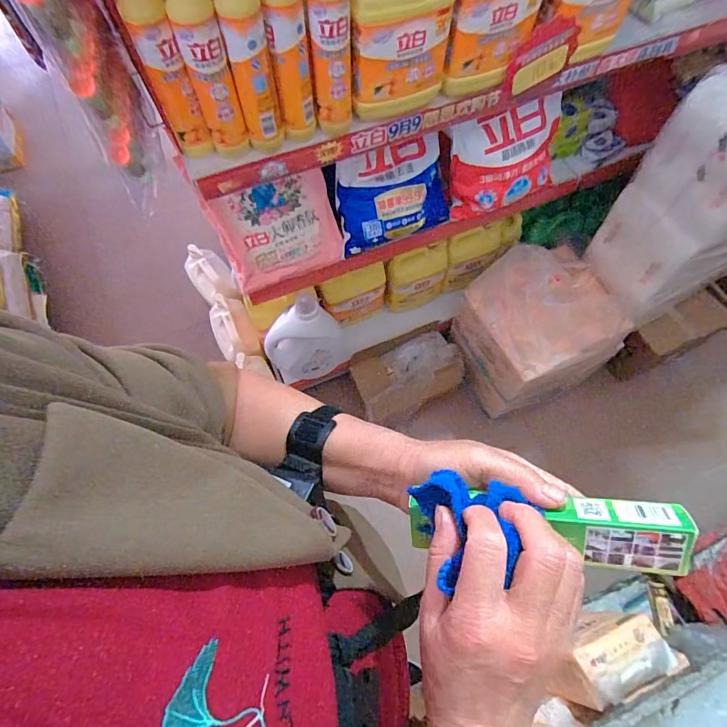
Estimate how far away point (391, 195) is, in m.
0.879
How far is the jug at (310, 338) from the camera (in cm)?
115.9
